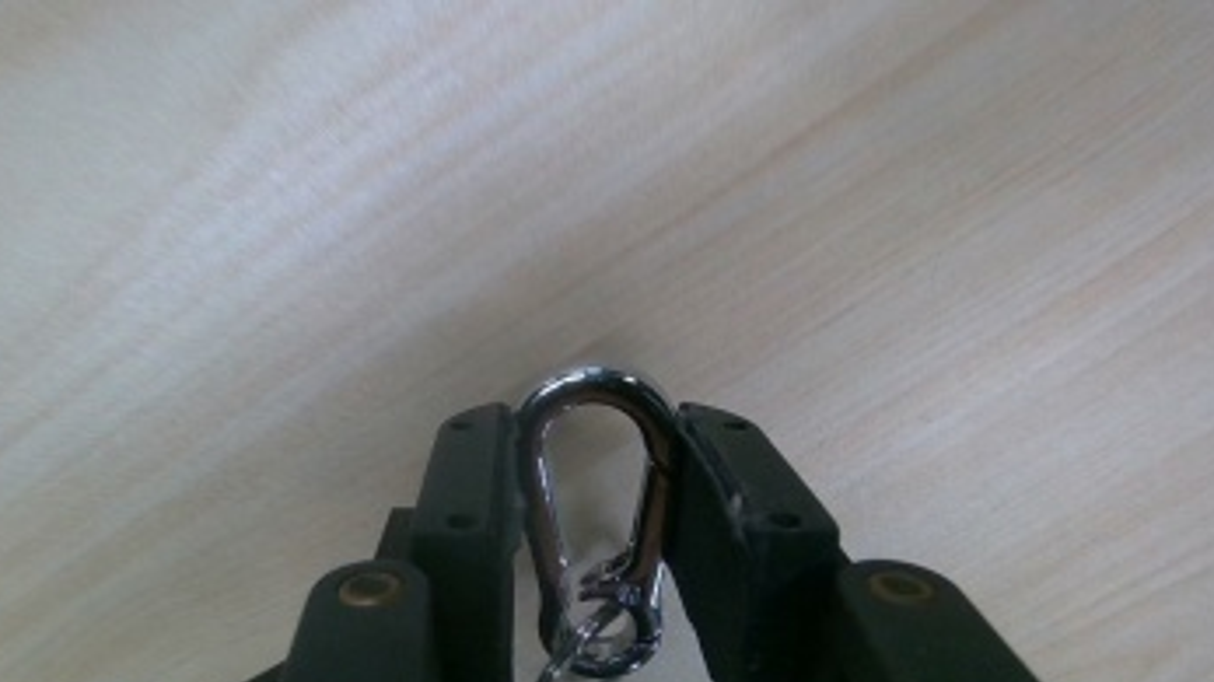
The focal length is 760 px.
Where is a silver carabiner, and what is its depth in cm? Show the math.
Location: (620, 585)
Opposite edges: (533, 550), (662, 550)
Size in pixels = 662 - 533 = 129 px
True size: about 1.6 cm
Distance from the camera = focal length * true size / size in pixels = 760 * 1.6 / 129 = 9.4 cm
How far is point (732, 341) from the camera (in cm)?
12.2
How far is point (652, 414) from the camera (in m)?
0.091
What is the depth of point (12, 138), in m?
0.105
